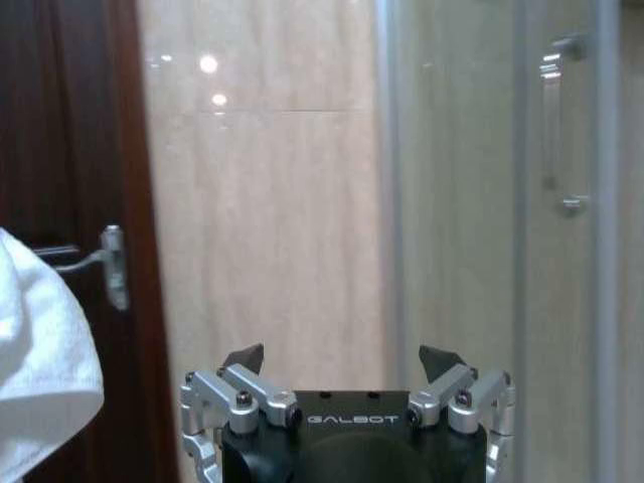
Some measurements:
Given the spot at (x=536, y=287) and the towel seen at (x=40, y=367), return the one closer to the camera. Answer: the towel seen at (x=40, y=367)
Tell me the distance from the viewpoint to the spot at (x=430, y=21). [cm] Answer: 60.3 cm
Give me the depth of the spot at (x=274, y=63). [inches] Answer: 26.8 in
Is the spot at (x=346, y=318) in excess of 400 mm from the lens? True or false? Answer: true
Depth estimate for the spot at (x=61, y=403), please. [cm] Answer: 30.8 cm
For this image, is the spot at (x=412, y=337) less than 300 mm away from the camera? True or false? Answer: false
